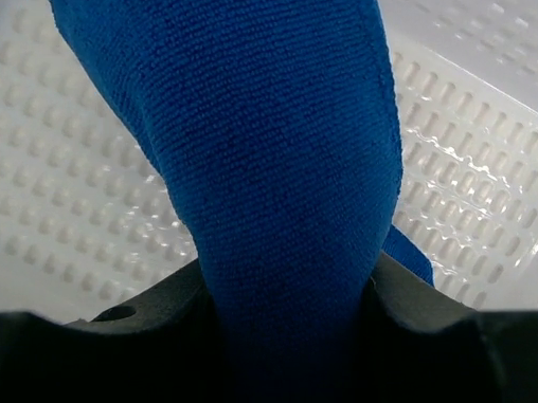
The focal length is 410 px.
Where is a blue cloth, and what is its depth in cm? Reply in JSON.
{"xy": [218, 18], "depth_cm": 6.6}
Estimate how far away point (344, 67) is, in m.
0.075
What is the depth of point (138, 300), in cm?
7.8
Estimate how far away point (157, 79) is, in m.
0.068
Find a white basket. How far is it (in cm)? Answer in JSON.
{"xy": [518, 0], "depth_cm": 15.3}
